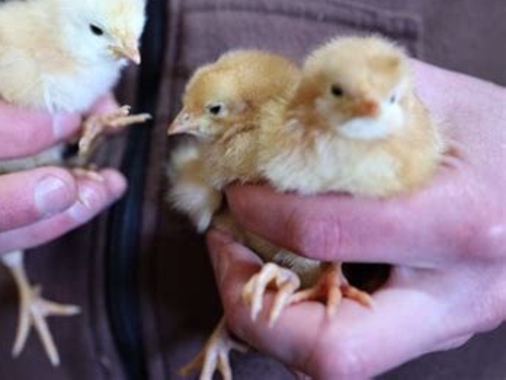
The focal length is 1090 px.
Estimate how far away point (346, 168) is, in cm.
33.8
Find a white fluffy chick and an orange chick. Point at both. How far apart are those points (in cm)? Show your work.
White fluffy chick: pixel (58, 79), depth: about 40.3 cm
Orange chick: pixel (349, 136), depth: about 33.7 cm
Gap in the image plane: about 9.9 cm
Depth gap = 40.3 - 33.7 = 6.6 cm
Straight-line distance = sqrt(gap in the image plane^2 + depth gap^2) = sqrt(9.9^2 + 6.6^2) = 11.9 cm
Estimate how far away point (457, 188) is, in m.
0.340
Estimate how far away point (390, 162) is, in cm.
33.8
